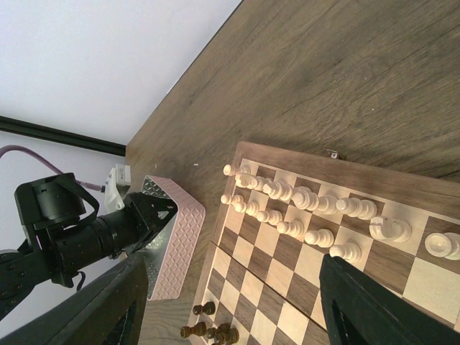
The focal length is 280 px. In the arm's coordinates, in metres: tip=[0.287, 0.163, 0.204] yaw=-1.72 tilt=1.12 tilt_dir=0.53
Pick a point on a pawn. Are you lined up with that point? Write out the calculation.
Pawn: at (348, 251)
Going straight down, the gripper lands at: (423, 272)
Gap right in the image ≈ -0.046 m
Gap up in the image ≈ 0.016 m
Image right, in the arm's axes = (cos(yaw), sin(yaw)) = (cos(-1.72), sin(-1.72)) = (-0.149, -0.989)
Image up, in the arm's axes = (-sin(yaw), cos(yaw)) = (0.989, -0.149)
Move = gap right * image right + gap up * image up = -0.046 * (-0.149, -0.989) + 0.016 * (0.989, -0.149) = (0.023, 0.043) m
New position = tip + move = (0.287, 0.163) + (0.023, 0.043) = (0.310, 0.206) m
Distance to move = sqrt(0.023^2 + 0.043^2) = 0.049 m
Lined up (within 0.02 m)? 0.049 >= 0.02, so no
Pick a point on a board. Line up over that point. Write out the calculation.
Board: at (282, 261)
Going straight down, the gripper lands at: (423, 272)
Gap right in the image ≈ -0.126 m
Gap up in the image ≈ 0.010 m
Image right, in the arm's axes = (cos(yaw), sin(yaw)) = (cos(-1.72), sin(-1.72)) = (-0.149, -0.989)
Image up, in the arm's axes = (-sin(yaw), cos(yaw)) = (0.989, -0.149)
Move = gap right * image right + gap up * image up = -0.126 * (-0.149, -0.989) + 0.010 * (0.989, -0.149) = (0.029, 0.123) m
New position = tip + move = (0.287, 0.163) + (0.029, 0.123) = (0.316, 0.286) m
Distance to move = sqrt(0.029^2 + 0.123^2) = 0.126 m
Lined up already (within 0.02 m)? 0.126 >= 0.02, so no
